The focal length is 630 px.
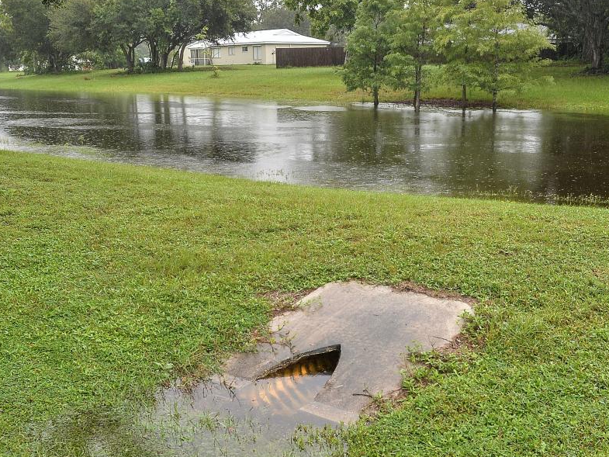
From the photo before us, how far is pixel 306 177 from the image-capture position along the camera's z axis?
1187 centimetres

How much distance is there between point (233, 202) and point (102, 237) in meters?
1.94

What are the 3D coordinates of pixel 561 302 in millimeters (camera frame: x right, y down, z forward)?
(1926, 553, 4762)

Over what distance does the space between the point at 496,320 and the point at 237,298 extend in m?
2.02

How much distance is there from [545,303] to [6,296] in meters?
4.30

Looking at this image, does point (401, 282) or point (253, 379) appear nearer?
point (253, 379)

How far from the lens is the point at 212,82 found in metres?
40.8

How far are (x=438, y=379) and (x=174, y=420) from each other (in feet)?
5.32

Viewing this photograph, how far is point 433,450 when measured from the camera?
3.27 m

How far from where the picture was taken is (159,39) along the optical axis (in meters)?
50.4

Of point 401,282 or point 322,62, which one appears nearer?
point 401,282

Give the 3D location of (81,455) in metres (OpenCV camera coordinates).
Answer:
(-1.18, 1.20, 3.34)

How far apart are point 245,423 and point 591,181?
32.3 feet

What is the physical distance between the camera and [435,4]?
25.9m

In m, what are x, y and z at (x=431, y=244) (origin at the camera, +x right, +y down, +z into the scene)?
(1.23, 0.16, 6.14)

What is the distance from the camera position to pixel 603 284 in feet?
16.4

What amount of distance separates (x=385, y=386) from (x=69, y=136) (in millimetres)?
16228

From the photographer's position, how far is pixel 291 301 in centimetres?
516

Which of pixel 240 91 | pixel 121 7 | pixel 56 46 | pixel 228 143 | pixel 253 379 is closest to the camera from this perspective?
pixel 253 379

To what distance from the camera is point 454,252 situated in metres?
5.91

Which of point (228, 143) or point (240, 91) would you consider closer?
point (228, 143)

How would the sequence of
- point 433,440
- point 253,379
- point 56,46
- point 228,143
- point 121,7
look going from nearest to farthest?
point 433,440 → point 253,379 → point 228,143 → point 121,7 → point 56,46

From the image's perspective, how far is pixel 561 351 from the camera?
161 inches
